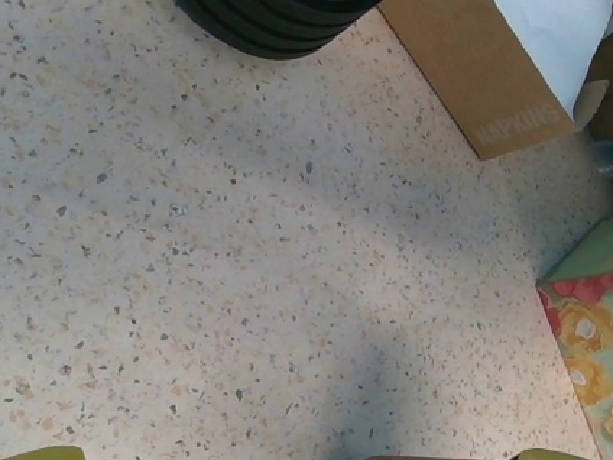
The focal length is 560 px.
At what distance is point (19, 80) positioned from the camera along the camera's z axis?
18.9cm

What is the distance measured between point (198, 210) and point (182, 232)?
0.012 meters

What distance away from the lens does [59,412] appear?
17.7 cm

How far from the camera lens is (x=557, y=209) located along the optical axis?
0.383 meters

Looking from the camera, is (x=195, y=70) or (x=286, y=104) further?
(x=286, y=104)

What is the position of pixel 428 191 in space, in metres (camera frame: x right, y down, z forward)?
(0.065, -0.020, 0.306)

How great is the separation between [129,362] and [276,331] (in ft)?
0.209

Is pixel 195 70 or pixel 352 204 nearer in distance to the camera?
pixel 195 70

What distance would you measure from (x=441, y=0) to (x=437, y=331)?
0.164 meters

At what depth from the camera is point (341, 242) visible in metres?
0.263

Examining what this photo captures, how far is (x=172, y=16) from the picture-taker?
230 millimetres

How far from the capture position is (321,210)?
25.9 centimetres

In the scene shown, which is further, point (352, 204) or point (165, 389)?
point (352, 204)

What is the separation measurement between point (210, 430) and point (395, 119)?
182 mm

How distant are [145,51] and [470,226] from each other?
19.9 cm

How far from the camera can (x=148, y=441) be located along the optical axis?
0.193m

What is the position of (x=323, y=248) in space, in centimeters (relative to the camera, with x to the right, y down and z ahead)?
(0.7, 0.8, 25.6)

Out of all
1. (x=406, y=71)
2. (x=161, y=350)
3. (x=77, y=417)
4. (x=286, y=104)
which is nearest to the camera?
(x=77, y=417)

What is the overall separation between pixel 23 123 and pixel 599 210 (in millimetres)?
387

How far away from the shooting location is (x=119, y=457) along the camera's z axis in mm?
186

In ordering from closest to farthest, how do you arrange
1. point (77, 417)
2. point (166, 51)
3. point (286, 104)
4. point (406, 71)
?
point (77, 417) → point (166, 51) → point (286, 104) → point (406, 71)

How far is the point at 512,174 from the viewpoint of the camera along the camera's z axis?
1.172 ft

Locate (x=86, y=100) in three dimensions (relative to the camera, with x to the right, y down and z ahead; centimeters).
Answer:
(-7.9, -4.6, 20.2)
